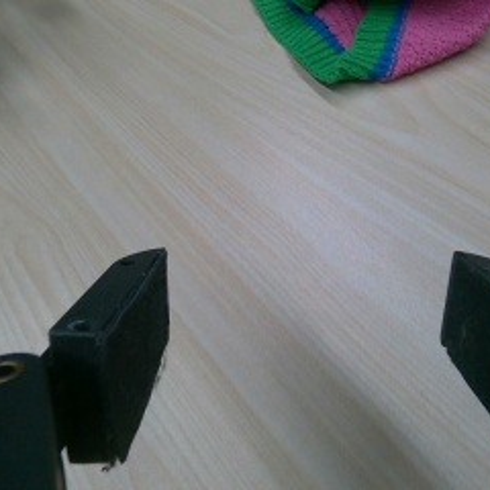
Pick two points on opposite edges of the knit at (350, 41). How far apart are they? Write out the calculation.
Actual span ~ 9.8 cm
Edges: (280, 41), (476, 41)
Apparent span = 476 - 280 = 196 px
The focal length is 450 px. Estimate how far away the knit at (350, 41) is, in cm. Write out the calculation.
Depth = focal length * actual span / apparent span = 450 * 9.8 / 196 = 22.5 cm
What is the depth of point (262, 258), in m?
0.18
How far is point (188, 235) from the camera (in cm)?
19.2
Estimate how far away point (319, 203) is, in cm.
18.8
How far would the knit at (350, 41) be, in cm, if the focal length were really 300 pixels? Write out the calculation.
Depth = focal length * actual span / apparent span = 300 * 9.8 / 196 = 15.0 cm
